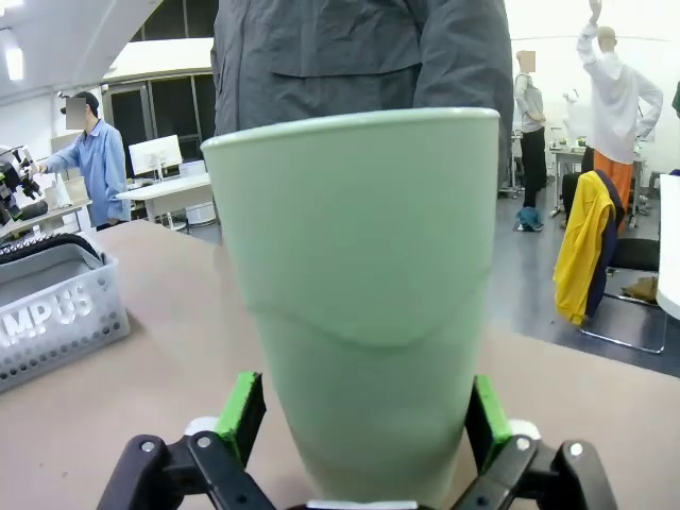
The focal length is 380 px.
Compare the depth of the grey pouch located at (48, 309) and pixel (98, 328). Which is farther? Pixel (98, 328), by depth.
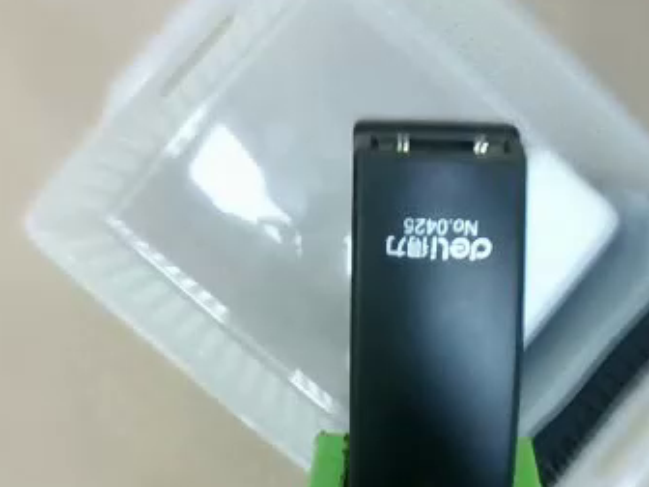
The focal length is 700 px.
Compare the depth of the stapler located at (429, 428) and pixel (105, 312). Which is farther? Pixel (105, 312), by depth.
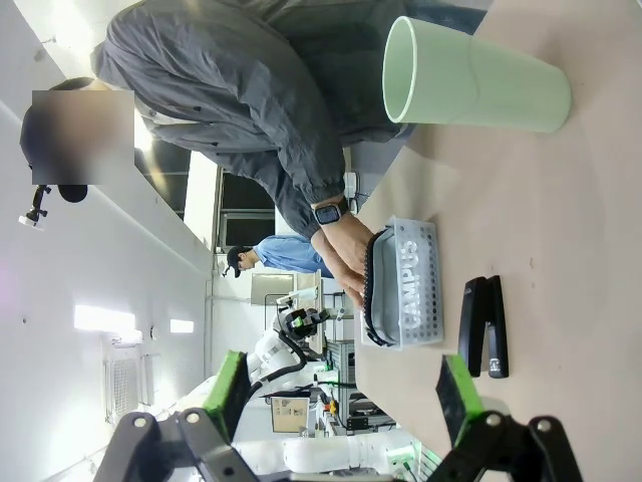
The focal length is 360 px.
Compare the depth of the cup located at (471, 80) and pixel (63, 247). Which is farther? Pixel (63, 247), by depth.
